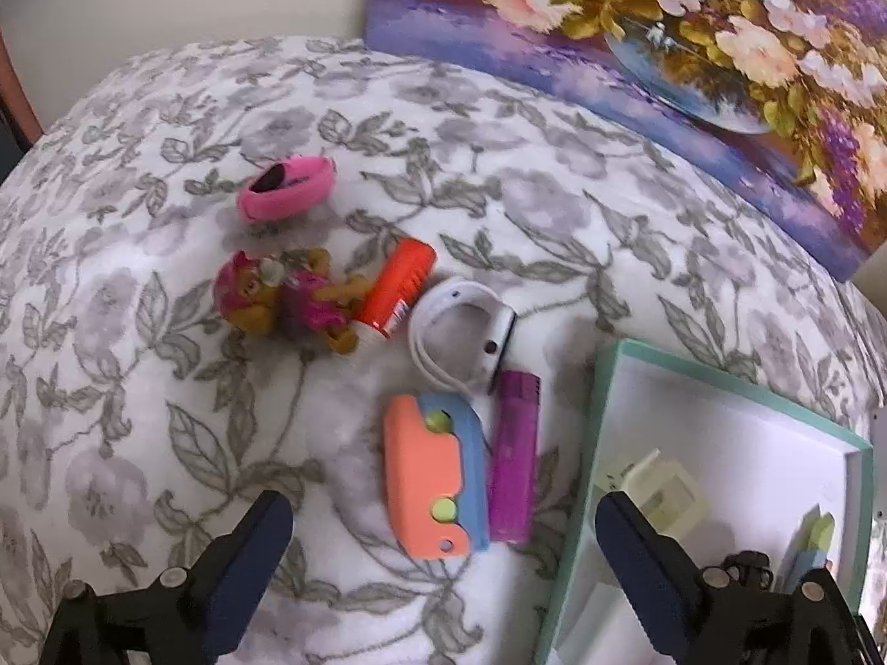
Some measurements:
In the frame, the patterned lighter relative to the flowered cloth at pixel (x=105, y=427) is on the right.
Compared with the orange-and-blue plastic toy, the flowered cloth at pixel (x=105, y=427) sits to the left in the photo.
